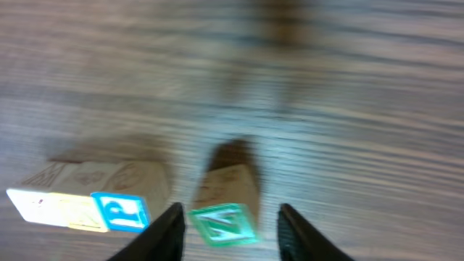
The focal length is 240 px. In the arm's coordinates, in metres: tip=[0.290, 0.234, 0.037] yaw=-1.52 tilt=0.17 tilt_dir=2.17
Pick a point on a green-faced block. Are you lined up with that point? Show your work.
Green-faced block: pixel (222, 221)
Where the gripper would land: (241, 154)
Gap right in the image ~ -0.005 m
Gap up in the image ~ -0.015 m
Image right, in the arm's axes = (cos(yaw), sin(yaw)) = (cos(-1.52), sin(-1.52)) = (0.051, -0.999)
Image up, in the arm's axes = (-sin(yaw), cos(yaw)) = (0.999, 0.051)
Move = gap right * image right + gap up * image up = -0.005 * (0.051, -0.999) + (-0.015) * (0.999, 0.051) = (-0.015, 0.004) m
New position = tip + move = (0.290, 0.234) + (-0.015, 0.004) = (0.275, 0.238) m
Distance to move = sqrt((-0.015)**2 + 0.004**2) = 0.016 m
Lined up (within 0.02 m)? 0.016 < 0.02, so yes
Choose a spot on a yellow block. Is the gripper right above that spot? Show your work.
Yellow block: pixel (77, 206)
Where the gripper would land: (241, 154)
Gap right in the image ~ -0.088 m
Gap up in the image ~ -0.026 m
Image right, in the arm's axes = (cos(yaw), sin(yaw)) = (cos(-1.52), sin(-1.52)) = (0.051, -0.999)
Image up, in the arm's axes = (-sin(yaw), cos(yaw)) = (0.999, 0.051)
Move = gap right * image right + gap up * image up = -0.088 * (0.051, -0.999) + (-0.026) * (0.999, 0.051) = (-0.030, 0.087) m
New position = tip + move = (0.290, 0.234) + (-0.030, 0.087) = (0.260, 0.321) m
Distance to move = sqrt((-0.030)**2 + 0.087**2) = 0.092 m
Lined up (within 0.02 m)? 0.092 >= 0.02, so no
